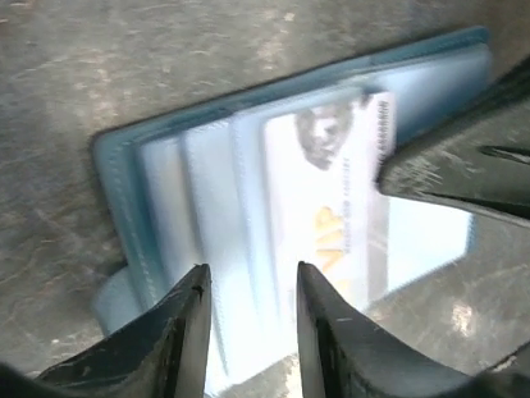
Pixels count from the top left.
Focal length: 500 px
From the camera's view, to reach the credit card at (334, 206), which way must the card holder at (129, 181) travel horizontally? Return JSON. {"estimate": "right"}
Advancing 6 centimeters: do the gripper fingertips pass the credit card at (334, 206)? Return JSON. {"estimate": true}
